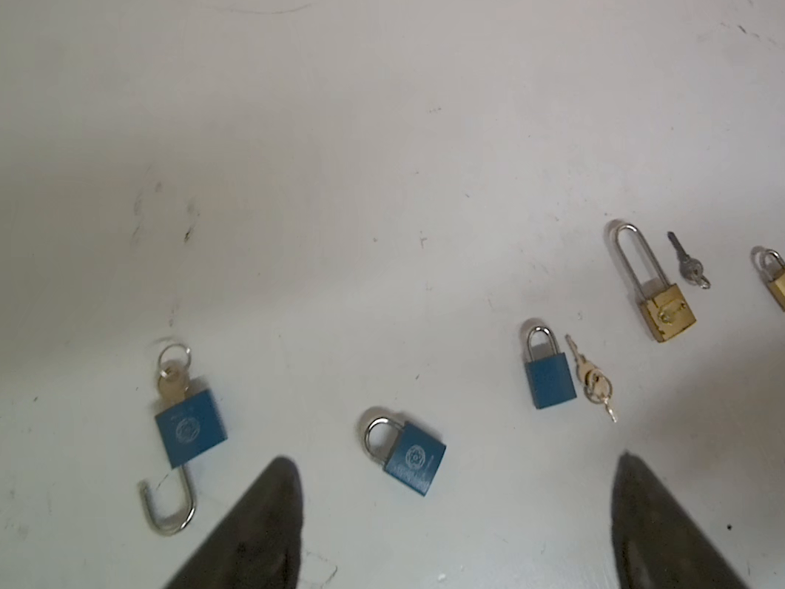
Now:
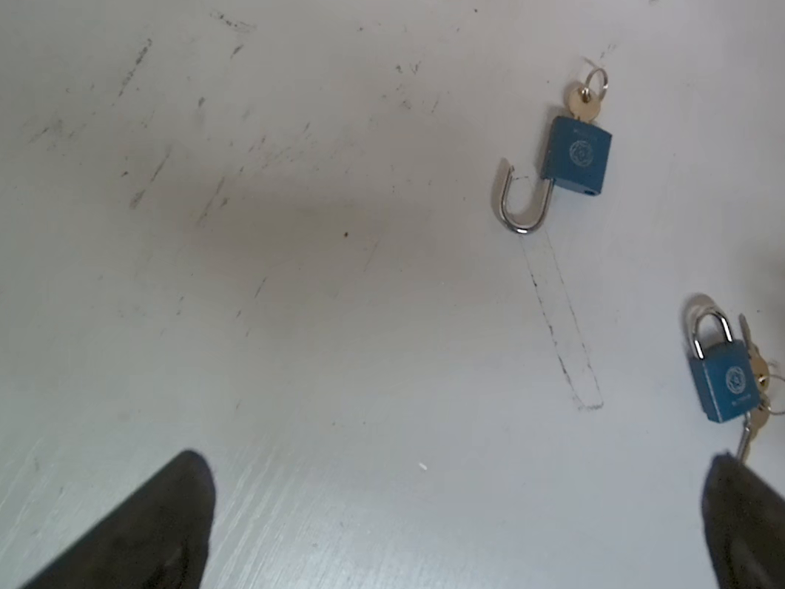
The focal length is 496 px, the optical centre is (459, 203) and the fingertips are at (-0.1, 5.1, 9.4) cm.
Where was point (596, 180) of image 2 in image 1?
[217, 431]
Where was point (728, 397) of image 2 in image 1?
[415, 473]
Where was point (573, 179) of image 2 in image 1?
[195, 451]
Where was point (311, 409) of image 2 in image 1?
out of view
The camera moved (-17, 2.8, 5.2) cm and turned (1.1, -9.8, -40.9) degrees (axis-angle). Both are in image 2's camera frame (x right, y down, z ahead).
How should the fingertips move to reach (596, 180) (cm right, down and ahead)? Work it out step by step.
In image 1: (217, 431)
Lens distortion: small
With the camera's turn undone = (217, 431) rotated by (-1.1, 9.8, 40.9) degrees = (224, 252)
Disparity in x = 224 - 596 = -372 px
Pixels from centre = 224 - 459 = -235 px
Depth = (focal length * move right - pixels from centre * move ahead) / disparity = (496 * (-17) - (-235) * 5.2) / (-372) = (-8432 - (-1222)) / (-372) = -7210 / (-372) = 19.4 cm
Right of the camera = (x - centre x) * depth / focal length = (596 - 459) * 19.4 / 496 = 5.4 cm
Down from the camera = (y - centre y) * depth / focal length = (180 - 203) * 19.4 / 496 = -0.9 cm
From the fingertips = (right, down, depth) - fingertips = (5.4, -0.9, 19.4) - (-0.1, 5.1, 9.4) = (5.5, -6.0, 10.0) cm
If I closed now, would that point be between the fingertips? no
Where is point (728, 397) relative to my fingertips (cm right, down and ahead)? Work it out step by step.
In image 1: (415, 473)
Lens distortion: small
With the camera's turn undone = (415, 473) rotated by (-1.1, 9.8, 40.9) degrees = (327, 412)
Disparity in x = 327 - 728 = -401 px
Pixels from centre = 327 - 459 = -132 px
Depth = (focal length * move right - pixels from centre * move ahead) / disparity = (496 * (-17) - (-132) * 5.2) / (-401) = (-8432 - (-686.4)) / (-401) = -7745.6 / (-401) = 19.3 cm
Right of the camera ~ 10.5 cm
Down from the camera ~ 7.1 cm
From the fingertips = (right, down, depth) - fingertips = (10.5, 7.1, 19.3) - (-0.1, 5.1, 9.4) = (10.6, 2.0, 9.9) cm
If I closed now, would that point be between the fingertips? no
